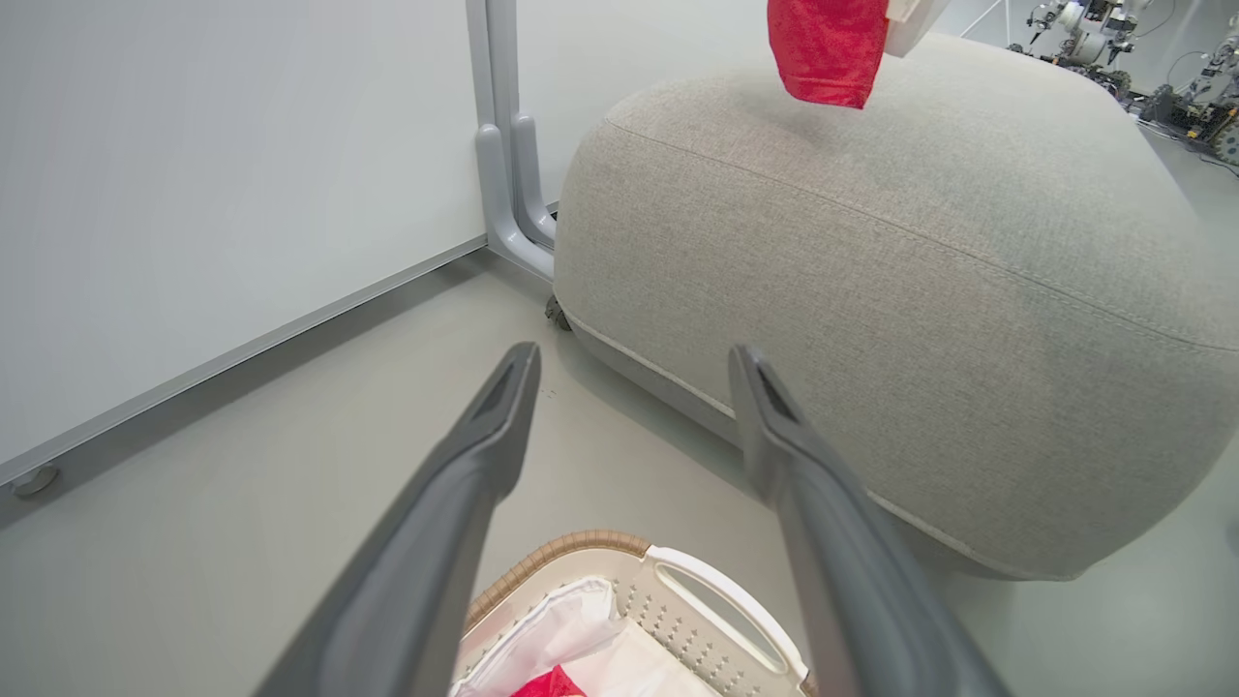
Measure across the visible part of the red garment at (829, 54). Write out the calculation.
True span ≈ 7.5 cm
Opposite edges: (774, 54), (881, 54)
Span in pixels = 881 − 774 = 107 px
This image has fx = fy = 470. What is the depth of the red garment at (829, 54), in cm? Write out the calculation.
Distance = focal length × true span ÷ span in pixels = 470 × 7.5 ÷ 107 = 32.9 cm
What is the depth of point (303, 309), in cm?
56.9
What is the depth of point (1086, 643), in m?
0.456
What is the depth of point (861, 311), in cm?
35.4
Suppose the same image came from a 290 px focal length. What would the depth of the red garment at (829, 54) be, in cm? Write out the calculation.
Distance = focal length × true span ÷ span in pixels = 290 × 7.5 ÷ 107 = 20.3 cm
